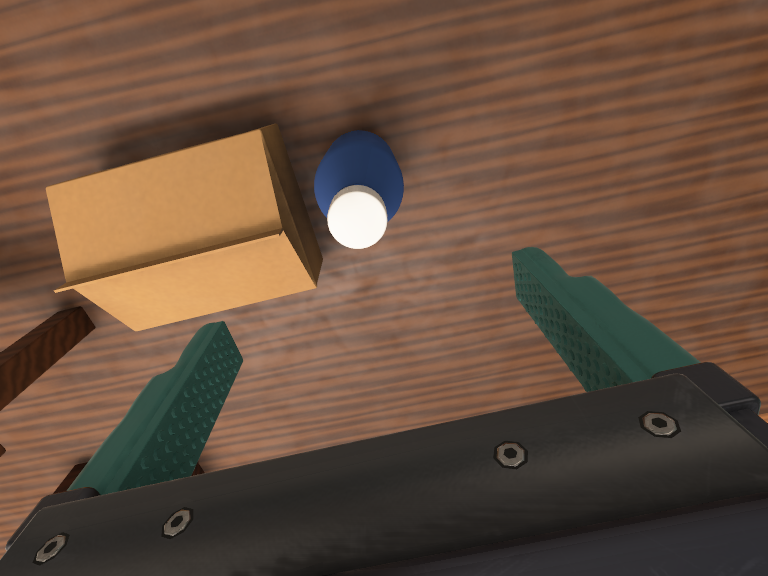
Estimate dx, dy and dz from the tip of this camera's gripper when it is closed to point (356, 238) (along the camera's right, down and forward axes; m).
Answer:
(-0.011, -0.036, 0.073)

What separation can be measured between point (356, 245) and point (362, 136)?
0.128 m

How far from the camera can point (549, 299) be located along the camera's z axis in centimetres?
11.4

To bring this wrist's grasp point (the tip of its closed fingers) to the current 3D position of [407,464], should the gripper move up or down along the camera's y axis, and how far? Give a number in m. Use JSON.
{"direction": "down", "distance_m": 0.018}

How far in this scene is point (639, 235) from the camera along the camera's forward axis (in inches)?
16.82

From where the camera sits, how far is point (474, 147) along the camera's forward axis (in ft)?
1.244

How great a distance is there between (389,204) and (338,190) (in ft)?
0.126

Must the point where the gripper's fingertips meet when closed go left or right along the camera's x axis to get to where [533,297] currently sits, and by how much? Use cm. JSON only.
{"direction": "right", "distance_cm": 5.4}

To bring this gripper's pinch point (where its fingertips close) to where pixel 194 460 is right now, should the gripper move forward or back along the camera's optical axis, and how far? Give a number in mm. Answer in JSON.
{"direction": "back", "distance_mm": 39}

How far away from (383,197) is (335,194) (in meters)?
0.037

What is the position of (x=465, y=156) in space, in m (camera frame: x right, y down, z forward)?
(0.079, -0.128, 0.383)

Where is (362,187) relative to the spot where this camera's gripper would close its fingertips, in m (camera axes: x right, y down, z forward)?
(-0.007, -0.065, 0.071)

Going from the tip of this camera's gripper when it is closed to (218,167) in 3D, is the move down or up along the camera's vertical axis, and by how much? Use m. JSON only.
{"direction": "up", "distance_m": 0.100}

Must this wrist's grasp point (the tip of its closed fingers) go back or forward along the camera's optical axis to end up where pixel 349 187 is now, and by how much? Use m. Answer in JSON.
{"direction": "forward", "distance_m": 0.072}

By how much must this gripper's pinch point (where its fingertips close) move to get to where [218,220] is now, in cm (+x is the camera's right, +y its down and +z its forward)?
(-12.1, -5.9, 14.8)

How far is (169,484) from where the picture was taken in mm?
66

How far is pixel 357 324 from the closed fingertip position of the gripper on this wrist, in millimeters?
312

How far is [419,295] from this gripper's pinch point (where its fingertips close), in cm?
29.9

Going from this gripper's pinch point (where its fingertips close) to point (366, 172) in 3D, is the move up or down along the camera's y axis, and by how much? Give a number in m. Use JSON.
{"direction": "up", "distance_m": 0.083}

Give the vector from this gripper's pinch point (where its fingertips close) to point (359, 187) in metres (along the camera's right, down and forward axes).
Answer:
(-0.009, -0.065, 0.072)
